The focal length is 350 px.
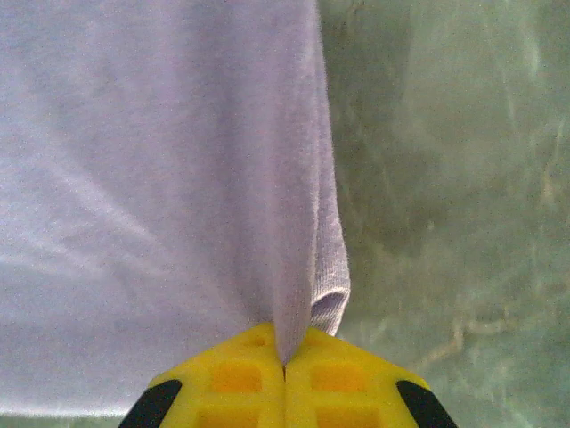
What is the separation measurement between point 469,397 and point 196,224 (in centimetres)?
9.9

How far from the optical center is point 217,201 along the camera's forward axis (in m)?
0.091

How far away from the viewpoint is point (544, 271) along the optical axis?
0.088 metres

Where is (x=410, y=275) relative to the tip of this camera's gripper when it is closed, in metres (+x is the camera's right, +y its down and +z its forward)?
(0.032, -0.018, 0.000)

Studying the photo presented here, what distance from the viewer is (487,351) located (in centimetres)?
10.0

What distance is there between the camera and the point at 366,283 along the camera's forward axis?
96 millimetres

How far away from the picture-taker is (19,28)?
0.082 m

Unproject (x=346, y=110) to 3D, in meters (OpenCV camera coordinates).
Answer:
(0.013, -0.023, 0.079)

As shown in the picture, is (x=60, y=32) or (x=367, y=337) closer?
(x=60, y=32)

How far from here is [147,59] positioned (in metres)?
0.080

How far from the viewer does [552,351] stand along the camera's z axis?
0.097 metres

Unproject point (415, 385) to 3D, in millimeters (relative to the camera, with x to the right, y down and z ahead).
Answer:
(23, 31, 62)

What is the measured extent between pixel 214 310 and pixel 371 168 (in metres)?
0.061

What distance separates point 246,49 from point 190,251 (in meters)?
0.056

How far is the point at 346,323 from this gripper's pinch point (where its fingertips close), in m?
0.019

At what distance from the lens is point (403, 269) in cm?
9.3

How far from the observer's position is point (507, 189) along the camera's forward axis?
0.081m

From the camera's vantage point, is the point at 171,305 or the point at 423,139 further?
the point at 171,305

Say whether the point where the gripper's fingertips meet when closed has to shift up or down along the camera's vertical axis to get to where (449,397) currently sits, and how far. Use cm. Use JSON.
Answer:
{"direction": "down", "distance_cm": 2.4}

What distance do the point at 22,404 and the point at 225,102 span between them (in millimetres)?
140

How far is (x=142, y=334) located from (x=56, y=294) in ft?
0.105

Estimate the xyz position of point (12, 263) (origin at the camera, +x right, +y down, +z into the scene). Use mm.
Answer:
(-89, 17, 111)

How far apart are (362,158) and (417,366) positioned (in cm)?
6.8

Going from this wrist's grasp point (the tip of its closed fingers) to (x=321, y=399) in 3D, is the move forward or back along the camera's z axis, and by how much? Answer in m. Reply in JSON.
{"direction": "back", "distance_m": 0.035}

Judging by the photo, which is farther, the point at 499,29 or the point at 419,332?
the point at 419,332
